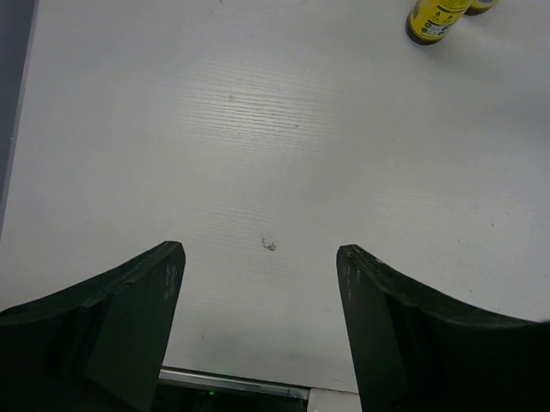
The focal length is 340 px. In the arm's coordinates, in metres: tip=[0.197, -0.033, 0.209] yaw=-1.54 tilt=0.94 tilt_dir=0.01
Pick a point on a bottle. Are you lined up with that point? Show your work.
Bottle: at (430, 19)
Spot straight below the gripper: (261, 238)
Error right in the image ≈ 0.161 m
Error up in the image ≈ 0.210 m
Image right, in the arm's axes = (cos(yaw), sin(yaw)) = (cos(-1.54), sin(-1.54)) = (0.031, -1.000)
Image up, in the arm's axes = (-sin(yaw), cos(yaw)) = (1.000, 0.031)
Move = error right × image right + error up × image up = 0.161 × (0.031, -1.000) + 0.210 × (1.000, 0.031) = (0.215, -0.154) m
New position = tip + move = (0.197, -0.033) + (0.215, -0.154) = (0.412, -0.187) m
Length of the move = √(0.215² + (-0.154)²) = 0.264 m
Lined up (within 0.02 m)? 0.264 ≥ 0.02, so no
